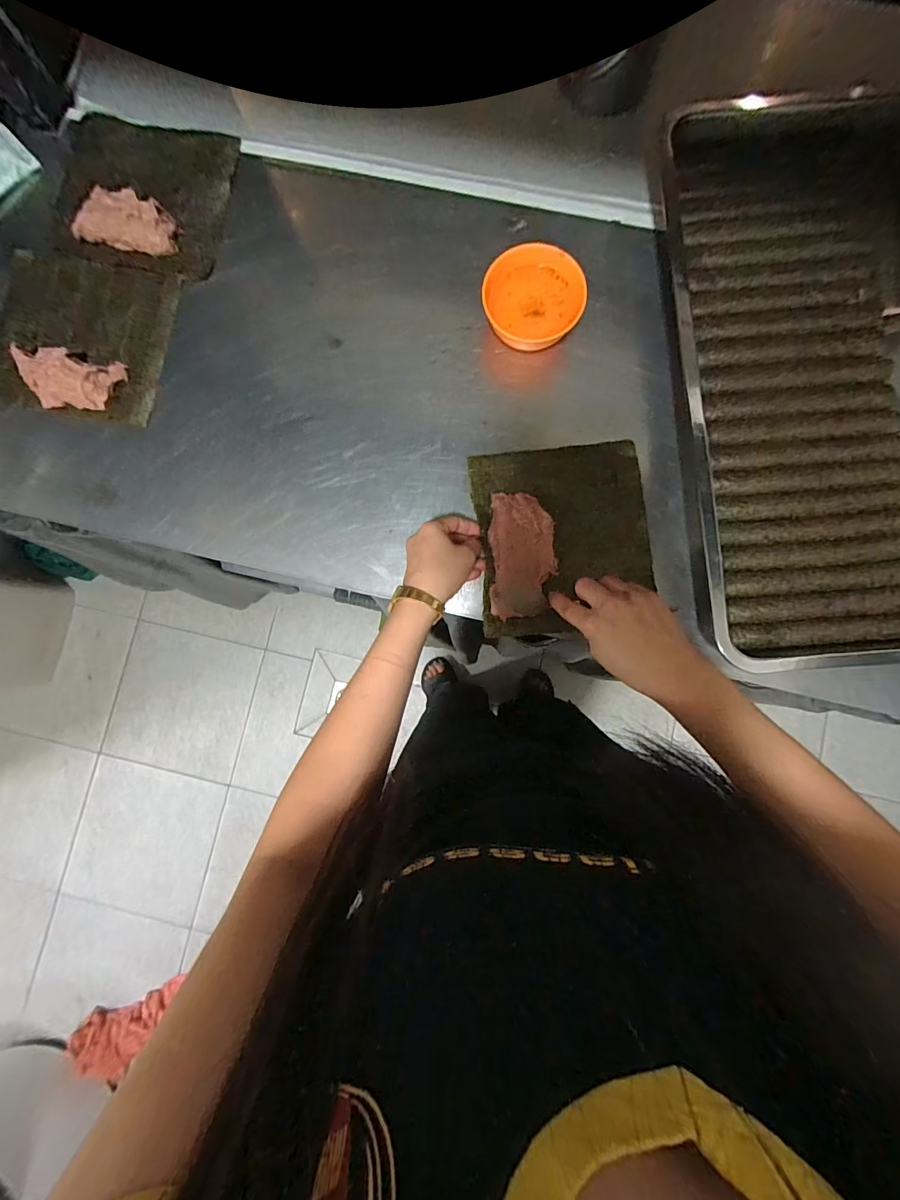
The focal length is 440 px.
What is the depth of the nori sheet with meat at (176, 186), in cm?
51.2
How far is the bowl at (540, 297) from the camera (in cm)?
48.4
